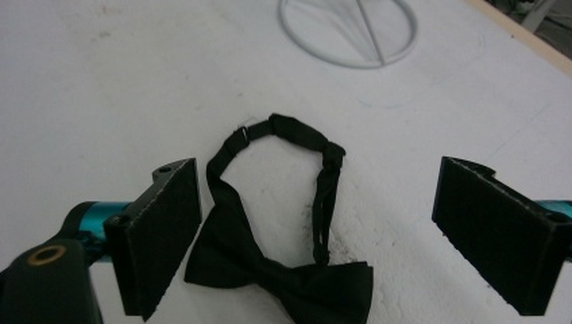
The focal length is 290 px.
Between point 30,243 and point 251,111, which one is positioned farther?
point 251,111

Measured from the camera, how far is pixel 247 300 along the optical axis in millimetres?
157

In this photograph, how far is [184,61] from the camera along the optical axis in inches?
9.27

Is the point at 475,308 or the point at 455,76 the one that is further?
the point at 455,76

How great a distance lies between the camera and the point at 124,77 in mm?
221

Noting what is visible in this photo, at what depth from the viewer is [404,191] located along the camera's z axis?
200mm

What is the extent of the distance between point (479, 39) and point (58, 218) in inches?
15.01

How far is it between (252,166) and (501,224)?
0.14m

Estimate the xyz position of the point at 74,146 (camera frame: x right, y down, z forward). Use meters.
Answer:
(-0.138, -0.010, 0.190)

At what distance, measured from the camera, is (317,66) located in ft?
0.82

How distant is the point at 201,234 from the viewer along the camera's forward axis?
157 mm

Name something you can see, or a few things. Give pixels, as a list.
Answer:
- black fabric bow tie (283, 270)

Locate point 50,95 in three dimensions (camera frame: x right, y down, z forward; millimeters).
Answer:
(-167, -47, 207)

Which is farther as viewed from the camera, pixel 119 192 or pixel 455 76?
pixel 455 76

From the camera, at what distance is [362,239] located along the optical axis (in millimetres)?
180

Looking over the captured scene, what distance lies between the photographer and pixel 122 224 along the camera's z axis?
0.06m

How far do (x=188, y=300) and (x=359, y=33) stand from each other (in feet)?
0.85

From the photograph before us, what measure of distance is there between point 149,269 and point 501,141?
0.26m
